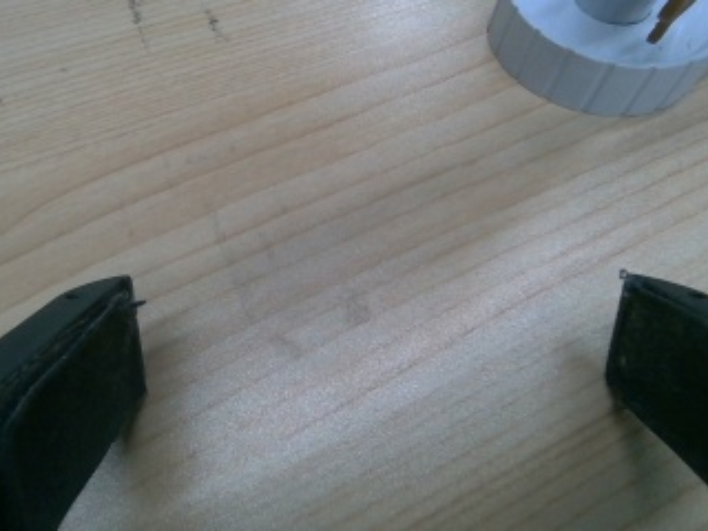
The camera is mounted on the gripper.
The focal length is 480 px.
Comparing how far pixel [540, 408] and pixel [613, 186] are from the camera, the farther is pixel [613, 186].
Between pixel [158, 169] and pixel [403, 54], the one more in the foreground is pixel [158, 169].
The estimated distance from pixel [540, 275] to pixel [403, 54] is 7.6 centimeters.
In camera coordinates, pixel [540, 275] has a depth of 11.0 centimeters.
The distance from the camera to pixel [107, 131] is 12.2 centimeters.
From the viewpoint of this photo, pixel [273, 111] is 12.8 centimeters away.
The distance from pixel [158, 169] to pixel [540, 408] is 10.3 centimeters.
